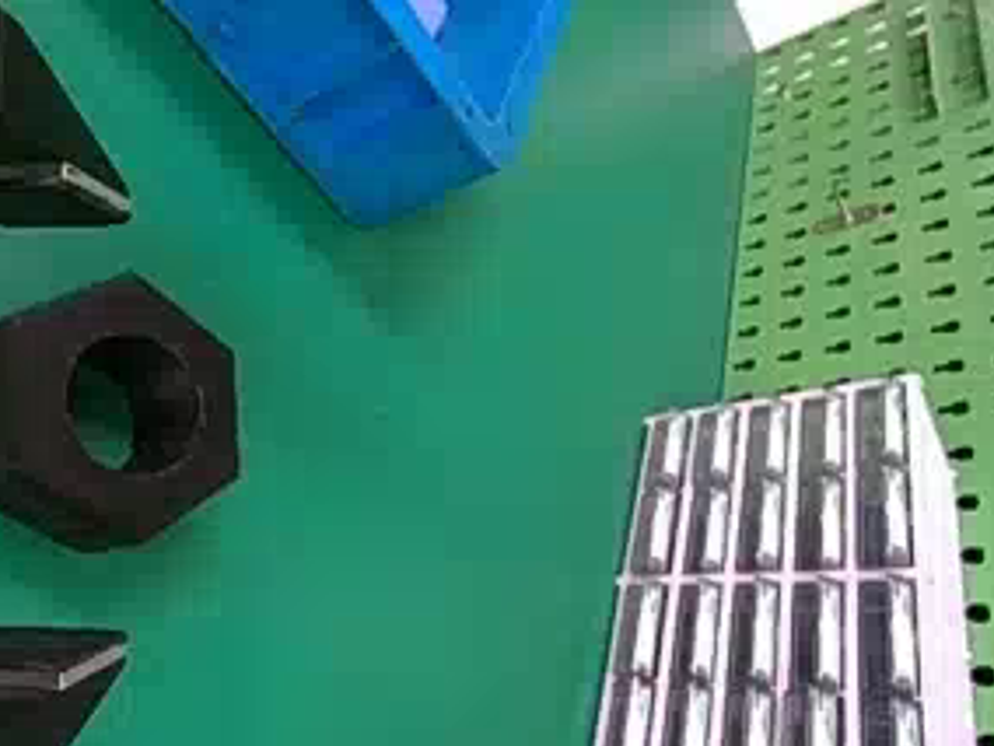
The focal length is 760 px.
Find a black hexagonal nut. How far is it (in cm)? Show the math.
Location: (110, 330)
Endpoints: (94, 285), (94, 548)
Apparent size = 548 - 285 = 263 px
True size: about 9.1 cm
Depth = focal length * true size / apparent size = 760 * 9.1 / 263 = 26.3 cm
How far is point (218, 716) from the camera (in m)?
0.322
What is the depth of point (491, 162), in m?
0.371
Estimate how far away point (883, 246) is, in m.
0.846
